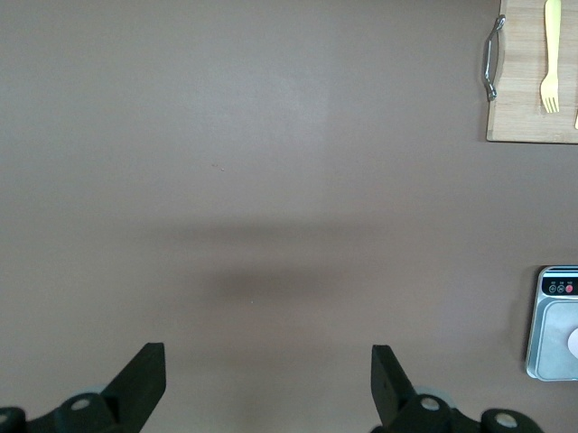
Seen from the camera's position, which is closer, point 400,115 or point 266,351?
point 400,115

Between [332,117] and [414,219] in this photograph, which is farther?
[414,219]

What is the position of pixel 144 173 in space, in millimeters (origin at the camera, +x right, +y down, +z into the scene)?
(-216, -69, 514)

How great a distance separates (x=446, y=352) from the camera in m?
0.605

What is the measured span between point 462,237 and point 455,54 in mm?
280

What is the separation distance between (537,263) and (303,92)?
479 mm

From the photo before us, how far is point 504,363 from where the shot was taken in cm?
61.6

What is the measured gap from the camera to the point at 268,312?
0.569 m

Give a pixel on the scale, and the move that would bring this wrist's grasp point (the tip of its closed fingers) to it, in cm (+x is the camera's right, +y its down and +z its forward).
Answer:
(553, 338), offset (44.2, 13.4, 40.9)

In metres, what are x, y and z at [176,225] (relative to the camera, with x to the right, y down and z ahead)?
(-0.175, 0.008, 0.532)

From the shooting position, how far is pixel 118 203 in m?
0.520

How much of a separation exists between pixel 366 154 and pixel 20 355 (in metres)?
0.633

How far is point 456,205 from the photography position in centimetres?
55.3

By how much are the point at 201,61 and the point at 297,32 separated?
14.0 centimetres

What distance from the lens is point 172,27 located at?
0.478 m

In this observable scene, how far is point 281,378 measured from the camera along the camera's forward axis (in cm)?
59.5

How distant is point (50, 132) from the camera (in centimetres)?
49.4
